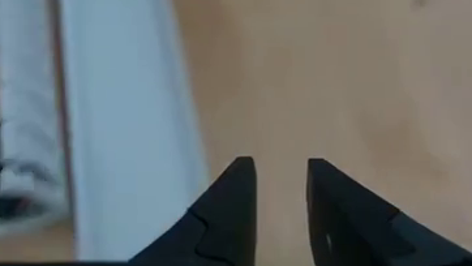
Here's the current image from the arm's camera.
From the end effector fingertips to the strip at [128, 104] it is 10.7 cm.
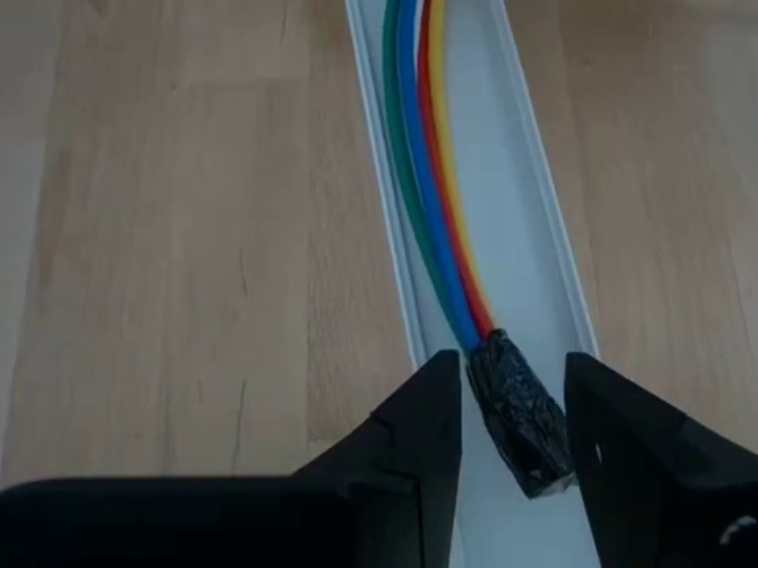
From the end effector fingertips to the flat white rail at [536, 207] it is 7.0 cm.
